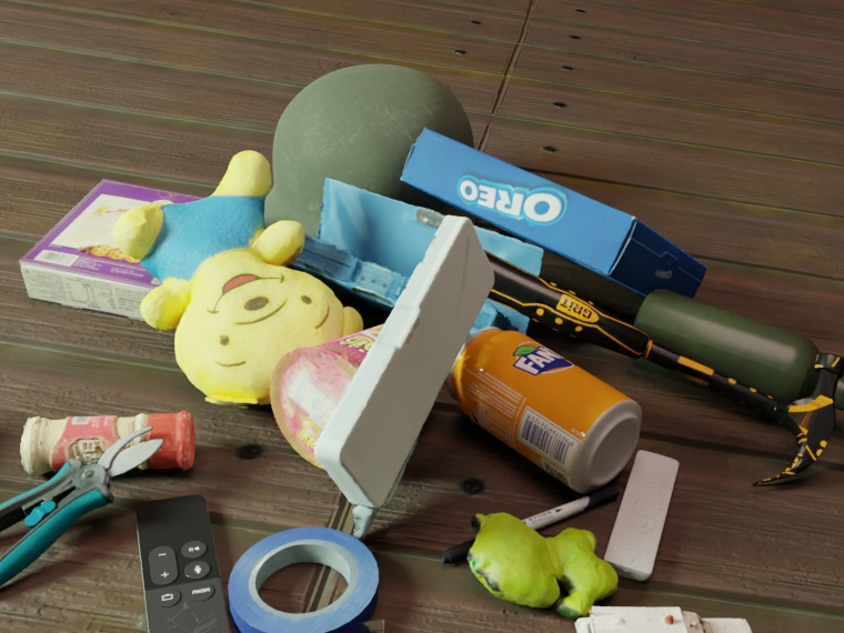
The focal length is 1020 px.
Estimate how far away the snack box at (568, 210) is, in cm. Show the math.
Edges: (411, 148), (700, 285)
Physical size across the line of sight ≈ 29.9 cm
Apparent size = √((700 − 411)² + (285 − 148)²) = 320 px
Depth = focal length × physical size / apparent size = 1020 × 29.9 / 320 = 95.3 cm
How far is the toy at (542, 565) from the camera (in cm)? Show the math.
Edges: (469, 550), (618, 583)
Physical size across the line of sight ≈ 10.0 cm
Apparent size = √((618 − 469)² + (583 − 550)²) = 153 px
Depth = focal length × physical size / apparent size = 1020 × 10.0 / 153 = 66.7 cm
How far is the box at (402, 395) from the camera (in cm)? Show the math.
Edges: (474, 227), (343, 494)
Physical size across the line of sight ≈ 19.8 cm
Apparent size = √((474 − 343)² + (494 − 227)²) = 297 px
Depth = focal length × physical size / apparent size = 1020 × 19.8 / 297 = 68.0 cm
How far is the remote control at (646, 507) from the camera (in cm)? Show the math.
Edges: (660, 454), (625, 577)
Physical size across the line of sight ≈ 9.3 cm
Apparent size = √((660 − 625)² + (577 − 454)²) = 128 px
Depth = focal length × physical size / apparent size = 1020 × 9.3 / 128 = 74.1 cm
